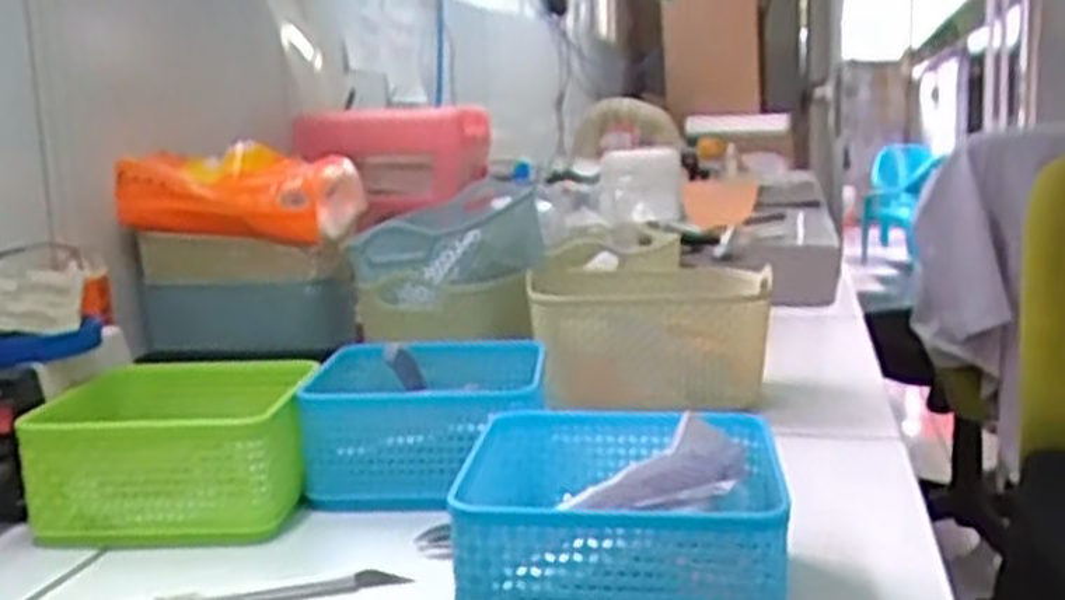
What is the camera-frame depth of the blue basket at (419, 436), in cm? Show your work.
Edge pixels: (296, 405), (543, 405)
Real span parallel to the image plane ≈ 14.3 cm
Span in the image = 543 - 296 = 247 px
Focal length ≈ 1090 px
Depth = focal length · real span / span in the image = 1090 · 14.3 / 247 = 63.1 cm
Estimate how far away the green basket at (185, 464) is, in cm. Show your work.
Edge pixels: (19, 458), (301, 450)
Real span parallel to the image plane ≈ 15.4 cm
Span in the image = √((301 - 19)² + (458 - 450)²) = 282 px
Depth = focal length · real span / span in the image = 1090 · 15.4 / 282 = 59.5 cm
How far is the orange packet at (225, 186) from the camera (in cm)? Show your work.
Edge pixels: (113, 178), (367, 201)
Real span parallel to the image plane ≈ 19.4 cm
Span in the image = √((367 - 113)² + (201 - 178)²) = 255 px
Depth = focal length · real span / span in the image = 1090 · 19.4 / 255 = 82.9 cm
